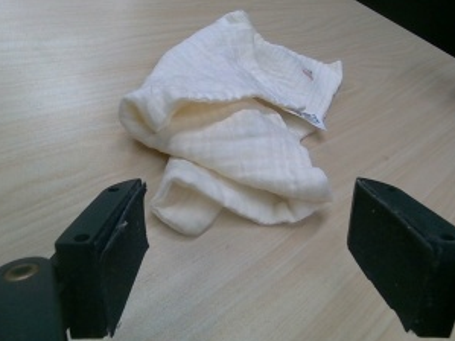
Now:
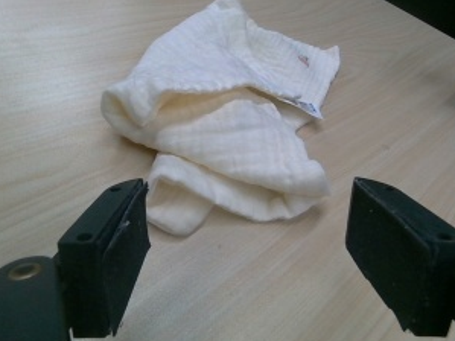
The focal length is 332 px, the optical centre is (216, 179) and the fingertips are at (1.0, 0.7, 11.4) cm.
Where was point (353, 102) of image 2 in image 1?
[355, 115]
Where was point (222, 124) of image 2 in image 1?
[232, 131]
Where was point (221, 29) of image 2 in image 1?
[230, 42]
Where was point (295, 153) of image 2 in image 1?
[299, 161]
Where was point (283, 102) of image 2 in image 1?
[288, 113]
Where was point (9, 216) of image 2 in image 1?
[30, 213]
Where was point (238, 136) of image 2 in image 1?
[246, 143]
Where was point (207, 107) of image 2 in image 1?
[217, 115]
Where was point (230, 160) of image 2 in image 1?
[238, 165]
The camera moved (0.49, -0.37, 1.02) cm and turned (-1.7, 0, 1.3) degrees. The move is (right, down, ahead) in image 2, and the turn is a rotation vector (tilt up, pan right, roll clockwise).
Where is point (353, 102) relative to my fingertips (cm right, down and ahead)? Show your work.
Match in image 1: (355, 115)
Lens distortion: small
With the camera's turn undone = (355, 115) rotated by (1.7, 0, -1.3) degrees = (354, 102)
Parallax in x = 354 - 353 = 1 px, too small to triangulate
Depth ≈ 29.9 cm
Right of the camera ≈ 12.5 cm
Down from the camera ≈ -7.0 cm
Offset = (right, down, depth) - fingertips = (12.5, -7.0, 29.9) - (1.0, 0.7, 11.4) = (11.5, -7.7, 18.5) cm
Between the fingers? no
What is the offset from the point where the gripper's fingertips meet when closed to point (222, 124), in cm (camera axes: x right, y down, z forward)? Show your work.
Match in image 1: (232, 131)
Lens distortion: small
With the camera's turn undone = (232, 131) rotated by (1.7, 0, -1.3) degrees = (231, 121)
Parallax in x = 231 - 222 = 9 px, too small to triangulate
Depth ≈ 19.2 cm
Right of the camera = (x - centre x) · depth / focal length = (222 - 216) · 19.2 / 332 = 0.3 cm
Down from the camera = (y - centre y) · depth / focal length = (124 - 179) · 19.2 / 332 = -3.2 cm
Offset = (right, down, depth) - fingertips = (0.3, -3.2, 19.2) - (1.0, 0.7, 11.4) = (-0.7, -3.9, 7.8) cm
Between the fingers? no
